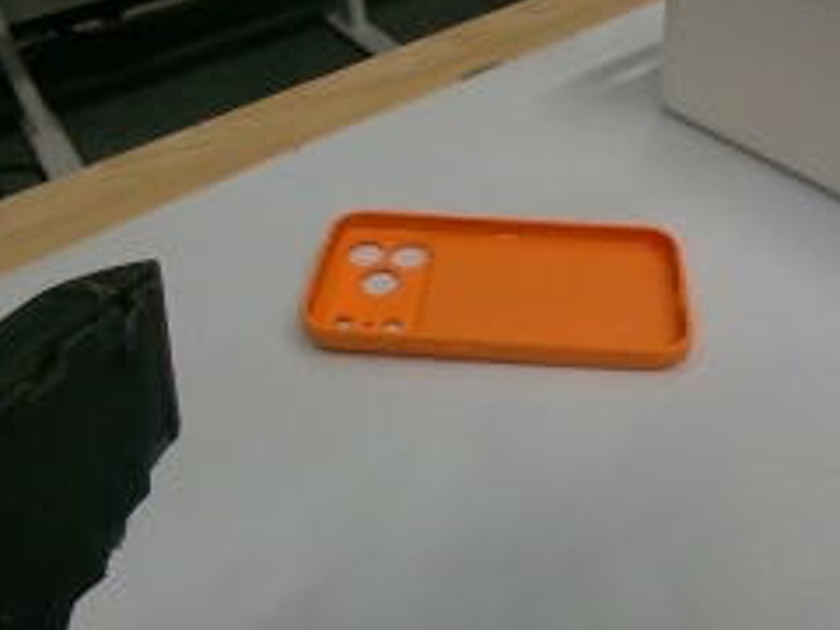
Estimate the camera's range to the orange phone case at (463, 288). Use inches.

12.5in.

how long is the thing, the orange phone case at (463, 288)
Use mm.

155mm.

